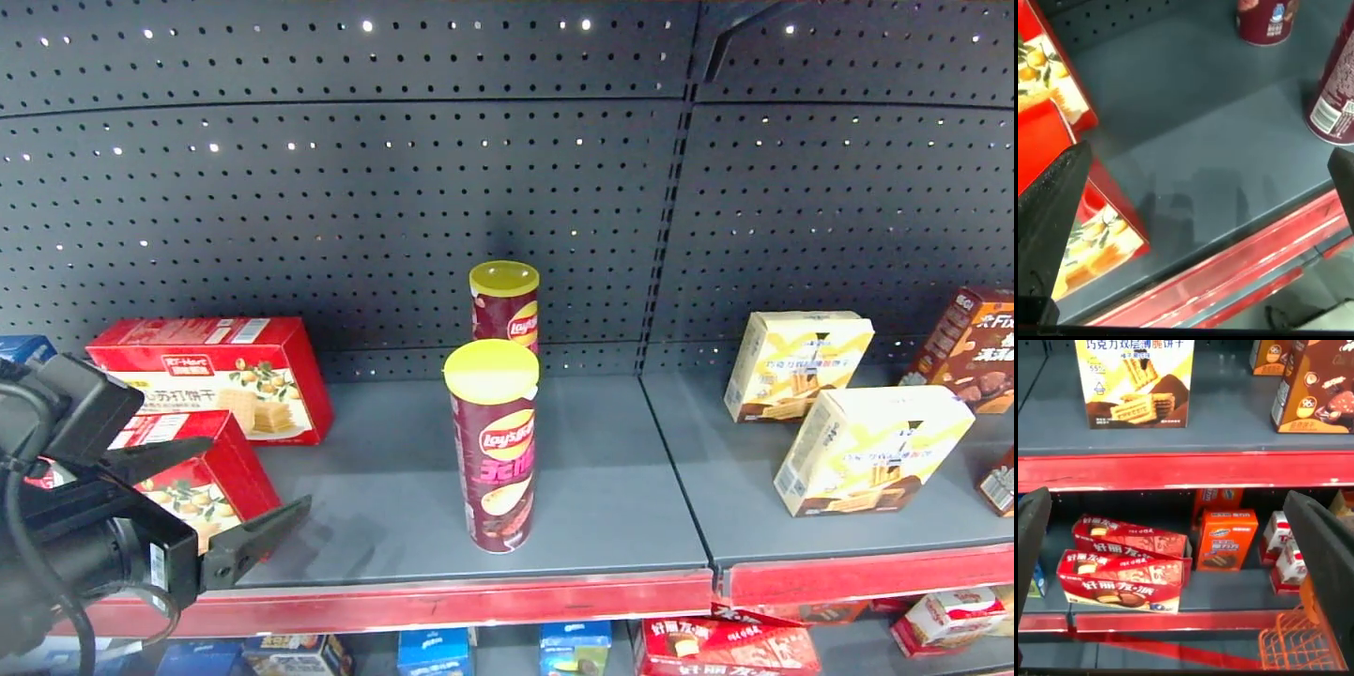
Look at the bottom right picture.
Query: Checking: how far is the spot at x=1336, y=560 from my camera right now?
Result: 9.5 cm
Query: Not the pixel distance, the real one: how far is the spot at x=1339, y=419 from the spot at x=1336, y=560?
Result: 33.4 cm
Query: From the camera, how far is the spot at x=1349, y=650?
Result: 9.0 cm
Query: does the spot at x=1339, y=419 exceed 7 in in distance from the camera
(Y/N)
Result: Y
